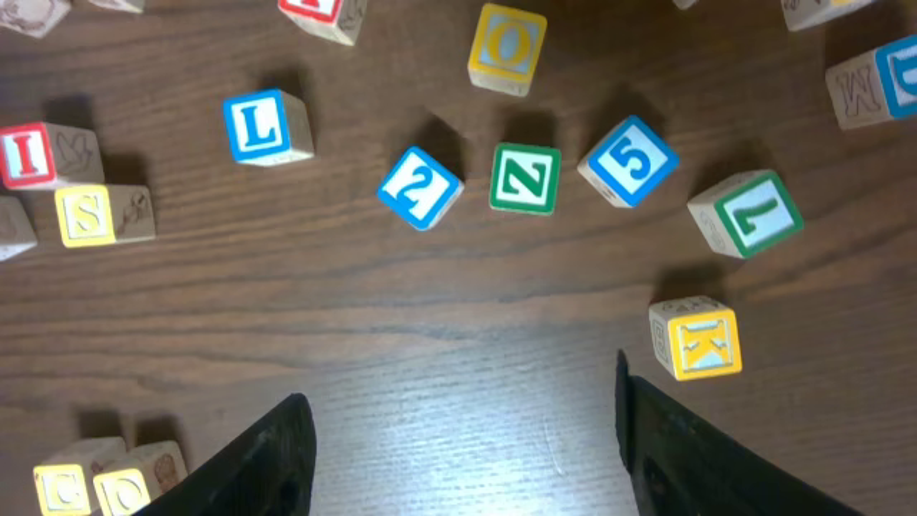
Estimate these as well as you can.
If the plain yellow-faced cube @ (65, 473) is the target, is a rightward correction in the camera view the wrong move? yes
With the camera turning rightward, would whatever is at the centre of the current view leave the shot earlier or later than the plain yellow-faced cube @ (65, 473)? later
